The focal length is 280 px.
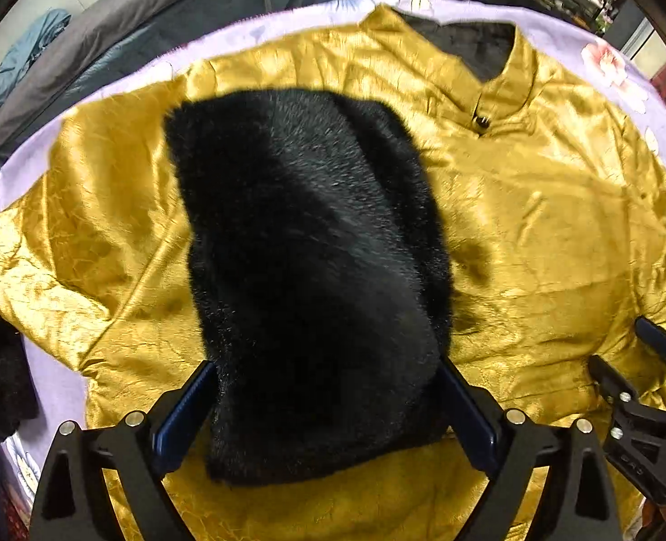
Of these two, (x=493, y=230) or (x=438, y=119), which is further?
(x=438, y=119)

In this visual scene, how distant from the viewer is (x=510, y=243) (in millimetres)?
123

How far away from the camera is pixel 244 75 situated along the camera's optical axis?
0.515ft

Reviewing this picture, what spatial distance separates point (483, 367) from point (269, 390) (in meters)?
0.10

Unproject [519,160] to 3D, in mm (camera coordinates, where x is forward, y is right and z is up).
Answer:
(135, 117, 70)

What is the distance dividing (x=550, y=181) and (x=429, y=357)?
136 mm

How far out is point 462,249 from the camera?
0.12 m

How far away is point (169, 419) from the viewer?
0.06 m

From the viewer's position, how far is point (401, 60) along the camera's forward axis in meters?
0.15

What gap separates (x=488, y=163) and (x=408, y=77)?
0.265ft

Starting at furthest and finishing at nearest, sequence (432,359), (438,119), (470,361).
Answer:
(438,119)
(470,361)
(432,359)

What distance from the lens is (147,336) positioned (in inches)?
4.50

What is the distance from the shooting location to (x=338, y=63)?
0.16 metres

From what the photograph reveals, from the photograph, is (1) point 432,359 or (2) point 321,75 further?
(2) point 321,75

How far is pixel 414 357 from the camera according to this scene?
92mm

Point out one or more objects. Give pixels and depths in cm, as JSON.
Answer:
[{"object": "large golden-yellow satin jacket", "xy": [528, 230], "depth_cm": 12.4}, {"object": "dark button", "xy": [482, 122], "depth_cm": 14.8}]

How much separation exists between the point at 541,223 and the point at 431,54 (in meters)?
0.14

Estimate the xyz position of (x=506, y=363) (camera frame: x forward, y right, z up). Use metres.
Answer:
(0.117, 0.090, -0.047)
